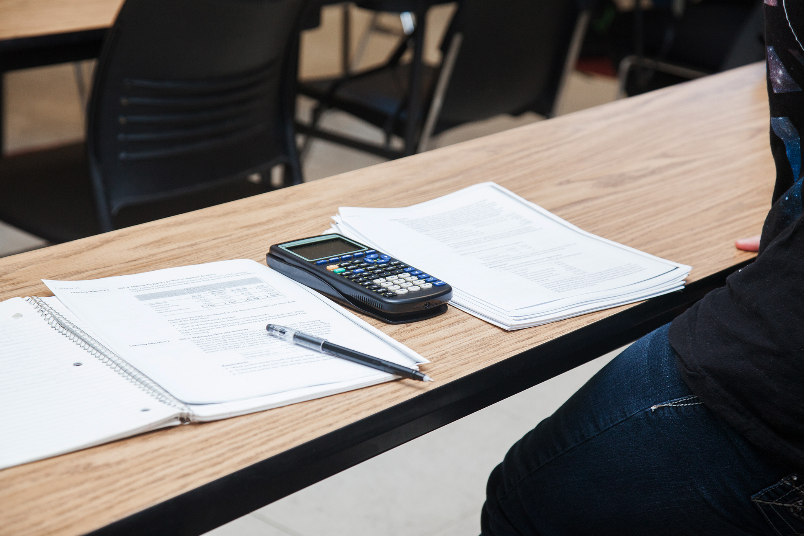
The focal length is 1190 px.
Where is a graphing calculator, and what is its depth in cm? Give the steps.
Pixel: (362, 278)
Opposite edges: (270, 247), (445, 305)
Apparent size = sqrt((445 - 270)^2 + (305 - 247)^2) = 184 px
True size ≈ 14.7 cm
Depth = focal length * true size / apparent size = 1190 * 14.7 / 184 = 95.1 cm
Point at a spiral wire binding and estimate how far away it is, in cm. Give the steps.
Pixel: (107, 356)
Opposite edges: (25, 298), (189, 415)
Apparent size = sqrt((189 - 25)^2 + (415 - 298)^2) = 201 px
True size ≈ 14.1 cm
Depth = focal length * true size / apparent size = 1190 * 14.1 / 201 = 83.5 cm
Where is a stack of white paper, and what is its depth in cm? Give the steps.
Pixel: (511, 256)
Opposite edges: (334, 218), (678, 288)
Apparent size = sqrt((678 - 334)^2 + (288 - 218)^2) = 351 px
True size ≈ 30.4 cm
Depth = focal length * true size / apparent size = 1190 * 30.4 / 351 = 103.1 cm
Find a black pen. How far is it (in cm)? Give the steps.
Pixel: (342, 353)
Opposite edges: (265, 327), (434, 380)
Apparent size = sqrt((434 - 265)^2 + (380 - 327)^2) = 177 px
True size ≈ 12.8 cm
Depth = focal length * true size / apparent size = 1190 * 12.8 / 177 = 86.1 cm
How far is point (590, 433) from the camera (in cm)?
98.6
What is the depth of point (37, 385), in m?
0.80
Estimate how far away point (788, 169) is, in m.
0.93
